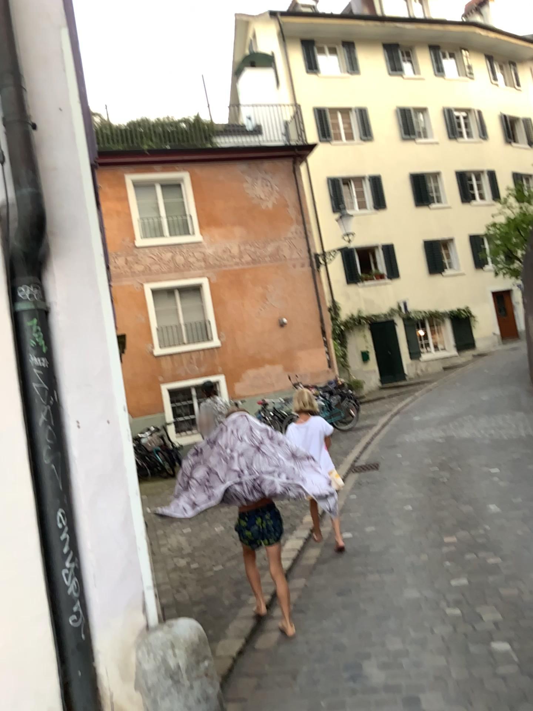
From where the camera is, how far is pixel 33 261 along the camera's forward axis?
224 centimetres

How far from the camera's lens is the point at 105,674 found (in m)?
2.19

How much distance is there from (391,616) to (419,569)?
676 mm

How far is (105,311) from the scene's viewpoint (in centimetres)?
240

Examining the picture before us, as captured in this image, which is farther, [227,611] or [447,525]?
[447,525]

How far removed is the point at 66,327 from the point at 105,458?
0.54 m

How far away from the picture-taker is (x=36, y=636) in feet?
6.81

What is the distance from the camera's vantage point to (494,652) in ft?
9.02

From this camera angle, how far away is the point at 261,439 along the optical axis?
132 inches

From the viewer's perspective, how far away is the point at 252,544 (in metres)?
3.30

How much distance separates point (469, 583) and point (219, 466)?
168cm

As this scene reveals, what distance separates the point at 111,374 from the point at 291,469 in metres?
1.28

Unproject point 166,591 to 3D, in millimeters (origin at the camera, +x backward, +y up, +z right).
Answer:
(-4172, -1685, -715)

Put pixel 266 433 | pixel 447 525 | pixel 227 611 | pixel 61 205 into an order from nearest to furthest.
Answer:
1. pixel 61 205
2. pixel 266 433
3. pixel 227 611
4. pixel 447 525

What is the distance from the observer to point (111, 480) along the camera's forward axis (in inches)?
91.2

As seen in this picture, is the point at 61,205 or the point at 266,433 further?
the point at 266,433

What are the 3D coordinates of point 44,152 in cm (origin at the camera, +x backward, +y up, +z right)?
(-235, 80, -89)

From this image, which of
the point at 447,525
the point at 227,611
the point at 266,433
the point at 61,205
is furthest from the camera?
the point at 447,525

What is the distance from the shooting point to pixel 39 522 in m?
2.15

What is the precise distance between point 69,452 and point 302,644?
1.73 m

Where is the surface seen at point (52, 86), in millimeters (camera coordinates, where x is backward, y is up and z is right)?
(-2408, 1092, -878)

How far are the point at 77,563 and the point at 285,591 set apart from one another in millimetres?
1961
